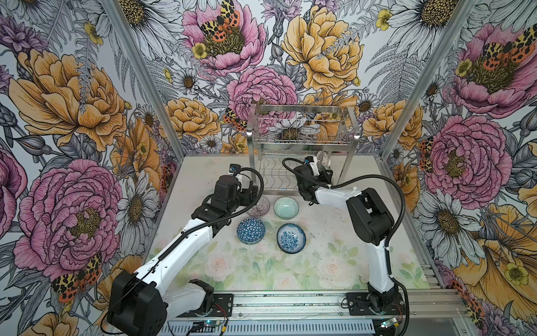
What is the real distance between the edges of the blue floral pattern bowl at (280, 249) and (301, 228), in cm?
11.7
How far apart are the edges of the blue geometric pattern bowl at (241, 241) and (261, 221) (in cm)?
11.4
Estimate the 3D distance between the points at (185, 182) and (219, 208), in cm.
57.8
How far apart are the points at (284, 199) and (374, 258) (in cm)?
45.8
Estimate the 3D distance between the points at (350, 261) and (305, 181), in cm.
37.7
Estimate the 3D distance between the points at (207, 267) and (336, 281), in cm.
50.0
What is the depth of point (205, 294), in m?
0.644
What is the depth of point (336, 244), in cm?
90.3
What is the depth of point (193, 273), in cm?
82.1
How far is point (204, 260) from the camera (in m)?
0.854
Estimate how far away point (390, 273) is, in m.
0.620
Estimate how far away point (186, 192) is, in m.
1.075
